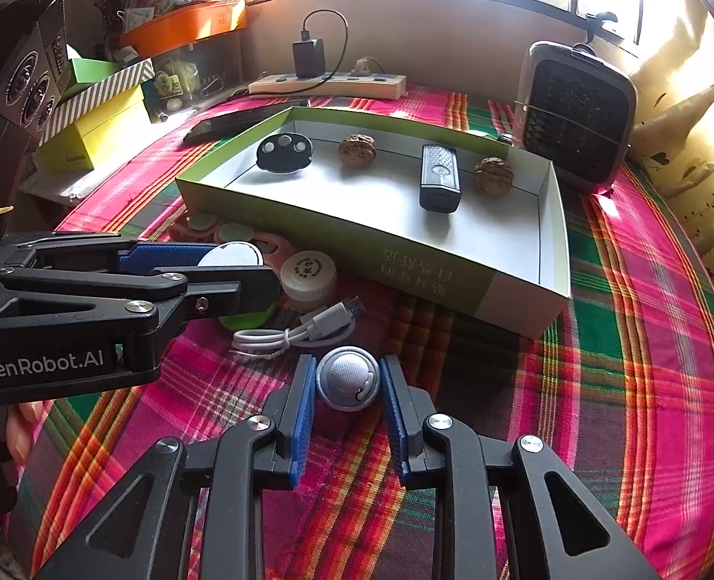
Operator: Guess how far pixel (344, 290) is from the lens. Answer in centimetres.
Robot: Roughly 15.7 centimetres from the viewpoint.
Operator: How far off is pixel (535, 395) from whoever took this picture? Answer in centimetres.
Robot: Somewhere near 11.8 centimetres.
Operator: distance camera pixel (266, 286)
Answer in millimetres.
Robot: 118 millimetres.
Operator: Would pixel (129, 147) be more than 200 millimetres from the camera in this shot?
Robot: yes
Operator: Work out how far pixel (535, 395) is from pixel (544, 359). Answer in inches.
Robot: I get 0.8 inches.
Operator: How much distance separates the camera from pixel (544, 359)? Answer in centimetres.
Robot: Maybe 12.9 centimetres.
